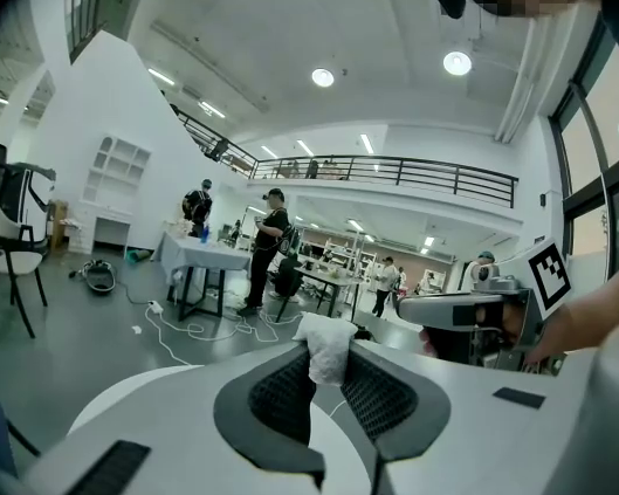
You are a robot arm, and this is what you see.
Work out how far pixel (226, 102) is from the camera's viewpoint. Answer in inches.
257.8 inches
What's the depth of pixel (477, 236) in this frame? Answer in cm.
398.2 centimeters
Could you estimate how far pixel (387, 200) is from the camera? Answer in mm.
4138 millimeters
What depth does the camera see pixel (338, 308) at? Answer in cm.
386.5 centimeters
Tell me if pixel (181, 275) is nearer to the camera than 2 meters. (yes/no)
yes
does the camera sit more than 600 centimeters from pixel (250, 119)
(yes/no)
yes
